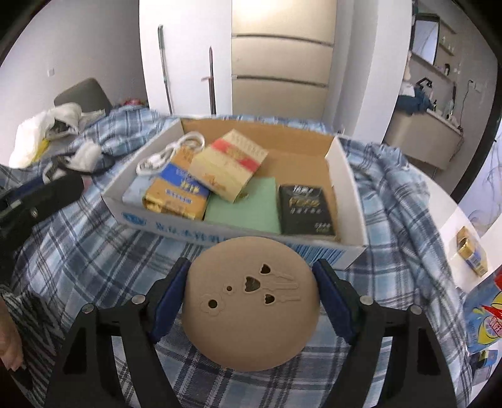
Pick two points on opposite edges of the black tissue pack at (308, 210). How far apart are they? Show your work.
Real size ≈ 4.9 cm
Endpoints: (277, 210), (329, 210)
Size in pixels = 329 - 277 = 52 px
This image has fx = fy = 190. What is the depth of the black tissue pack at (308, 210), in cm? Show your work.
Depth = focal length × real size / size in pixels = 190 × 4.9 / 52 = 17.9 cm
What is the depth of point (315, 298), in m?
0.09
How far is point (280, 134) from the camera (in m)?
0.26
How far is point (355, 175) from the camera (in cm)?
24.1
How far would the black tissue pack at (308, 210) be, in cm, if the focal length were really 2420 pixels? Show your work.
Depth = focal length × real size / size in pixels = 2420 × 4.9 / 52 = 228.0 cm
